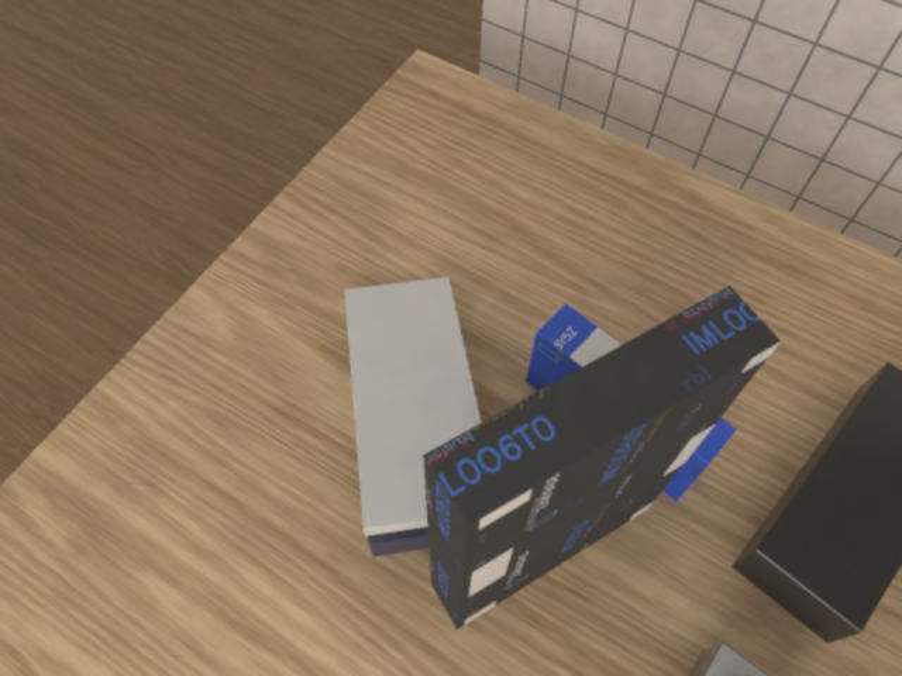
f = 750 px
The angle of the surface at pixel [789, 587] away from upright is 1 deg.
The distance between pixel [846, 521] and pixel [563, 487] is 0.258 m.
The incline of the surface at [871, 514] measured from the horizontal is 0 deg.
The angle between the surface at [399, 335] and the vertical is 76 deg.
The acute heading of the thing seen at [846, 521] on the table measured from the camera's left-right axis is 48 deg.
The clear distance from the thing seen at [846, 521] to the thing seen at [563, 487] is 0.063 m.
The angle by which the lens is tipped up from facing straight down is 30 deg.
